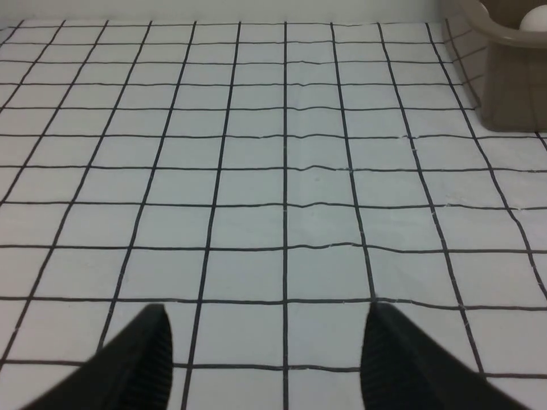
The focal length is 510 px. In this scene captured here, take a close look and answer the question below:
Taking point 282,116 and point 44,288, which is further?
point 282,116

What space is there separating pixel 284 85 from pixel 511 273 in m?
0.25

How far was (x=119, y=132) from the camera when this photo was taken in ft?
1.31

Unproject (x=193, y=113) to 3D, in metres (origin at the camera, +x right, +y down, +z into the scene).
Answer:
(-0.066, -0.076, 0.421)

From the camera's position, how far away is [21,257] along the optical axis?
0.993ft

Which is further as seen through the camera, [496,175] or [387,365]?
[496,175]

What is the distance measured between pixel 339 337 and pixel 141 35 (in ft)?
1.29

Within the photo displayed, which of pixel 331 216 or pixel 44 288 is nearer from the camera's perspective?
pixel 44 288

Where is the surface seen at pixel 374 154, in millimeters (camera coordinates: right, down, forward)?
(73, -37, 379)

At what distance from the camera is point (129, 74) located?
46.7cm

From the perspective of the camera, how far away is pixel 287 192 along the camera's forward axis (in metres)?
0.35

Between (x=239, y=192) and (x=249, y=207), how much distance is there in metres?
0.02

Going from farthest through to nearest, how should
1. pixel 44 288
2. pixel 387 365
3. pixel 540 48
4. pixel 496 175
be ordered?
pixel 496 175 → pixel 540 48 → pixel 44 288 → pixel 387 365

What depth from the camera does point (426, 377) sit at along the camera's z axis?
0.275 feet

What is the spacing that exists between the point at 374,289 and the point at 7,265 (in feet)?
0.70

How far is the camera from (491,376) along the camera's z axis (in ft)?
0.82

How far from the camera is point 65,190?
0.35 m

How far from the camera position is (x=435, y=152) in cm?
38.0

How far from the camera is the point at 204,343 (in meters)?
0.26

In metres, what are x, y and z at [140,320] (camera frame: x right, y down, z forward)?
(-0.027, 0.024, 0.104)

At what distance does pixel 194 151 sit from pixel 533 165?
242mm

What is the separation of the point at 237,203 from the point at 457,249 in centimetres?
13.9

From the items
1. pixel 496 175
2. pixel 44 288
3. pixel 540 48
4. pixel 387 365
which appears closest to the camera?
pixel 387 365
